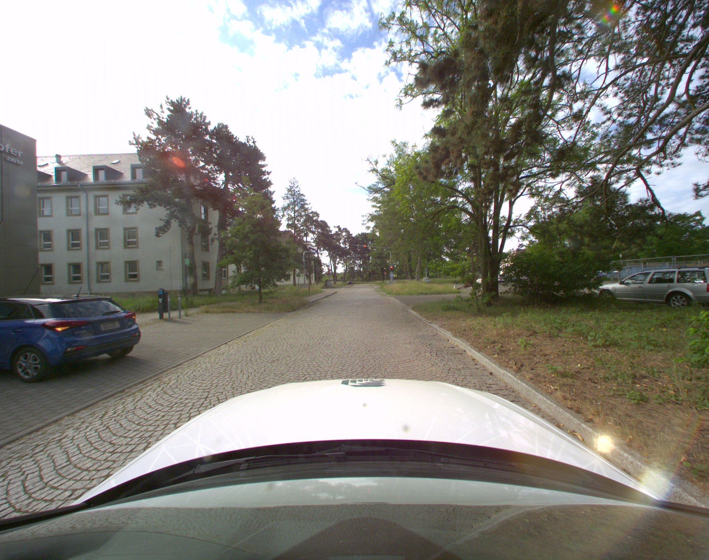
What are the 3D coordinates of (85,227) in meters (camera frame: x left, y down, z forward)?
(28.52, -5.28, 27.59)

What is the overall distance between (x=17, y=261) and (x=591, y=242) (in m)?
27.4

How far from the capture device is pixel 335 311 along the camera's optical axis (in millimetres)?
12823

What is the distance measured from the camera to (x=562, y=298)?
1039cm

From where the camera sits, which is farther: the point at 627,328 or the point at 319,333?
the point at 319,333

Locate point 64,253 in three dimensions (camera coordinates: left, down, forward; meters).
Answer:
(30.73, -2.58, 27.59)

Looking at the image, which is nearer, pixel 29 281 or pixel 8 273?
pixel 8 273

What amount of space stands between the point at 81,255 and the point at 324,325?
110ft

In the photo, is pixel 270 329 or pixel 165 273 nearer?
pixel 270 329

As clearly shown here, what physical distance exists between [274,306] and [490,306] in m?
11.0

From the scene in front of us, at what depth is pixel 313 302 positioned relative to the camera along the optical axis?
20.2 metres

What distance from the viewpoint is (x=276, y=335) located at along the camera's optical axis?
7824mm

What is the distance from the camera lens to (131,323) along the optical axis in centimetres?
592

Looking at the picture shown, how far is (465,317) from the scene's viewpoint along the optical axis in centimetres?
861

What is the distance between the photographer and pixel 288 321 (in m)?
10.5

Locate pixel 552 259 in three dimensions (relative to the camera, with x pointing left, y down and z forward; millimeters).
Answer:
(-7395, -734, 10182)

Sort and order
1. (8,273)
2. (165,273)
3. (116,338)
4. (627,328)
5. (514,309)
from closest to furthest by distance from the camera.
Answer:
(627,328) → (116,338) → (514,309) → (8,273) → (165,273)

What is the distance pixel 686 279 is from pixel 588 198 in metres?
5.81

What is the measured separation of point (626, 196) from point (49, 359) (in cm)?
1493

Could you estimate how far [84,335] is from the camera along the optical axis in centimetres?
505

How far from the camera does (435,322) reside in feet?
28.2

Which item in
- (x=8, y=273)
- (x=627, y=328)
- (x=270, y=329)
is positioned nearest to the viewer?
(x=627, y=328)

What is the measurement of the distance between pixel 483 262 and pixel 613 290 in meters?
5.55
